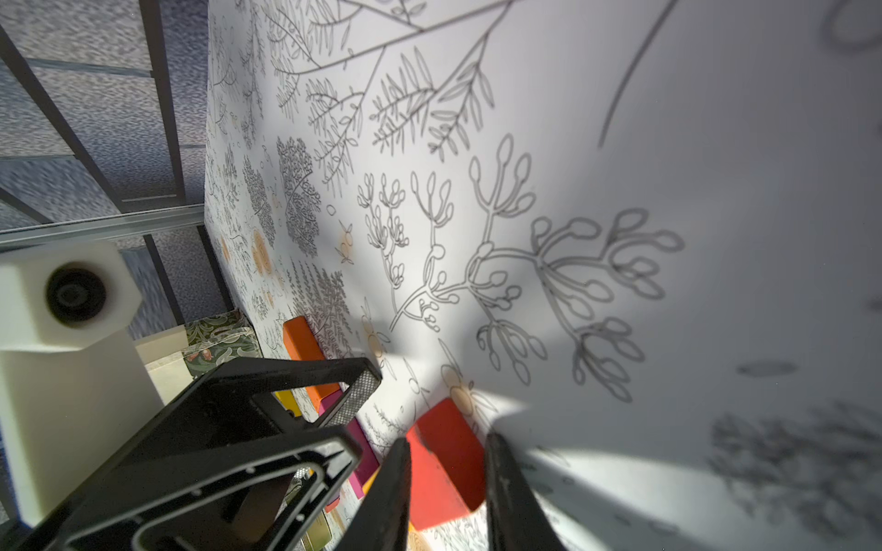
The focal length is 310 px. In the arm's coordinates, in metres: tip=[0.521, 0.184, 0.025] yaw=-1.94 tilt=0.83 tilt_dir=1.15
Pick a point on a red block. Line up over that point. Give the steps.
Red block: pixel (446, 424)
Where the gripper would land: (449, 451)
Error right in the picture ≈ -0.006 m
Error up in the picture ≈ 0.003 m
Picture right, in the arm's axes = (cos(yaw), sin(yaw)) = (cos(-1.94), sin(-1.94)) = (-0.361, -0.933)
Picture up, in the arm's axes = (-sin(yaw), cos(yaw)) = (0.933, -0.361)
Move = error right × picture right + error up × picture up = -0.006 × (-0.361, -0.933) + 0.003 × (0.933, -0.361) = (0.005, 0.005) m
Target = tip + move = (0.521, 0.184) + (0.005, 0.005) = (0.526, 0.189) m
Length of the move = √(0.005² + 0.005²) = 0.007 m
Lined up before the move (within 0.02 m)? 0.007 < 0.02, so yes
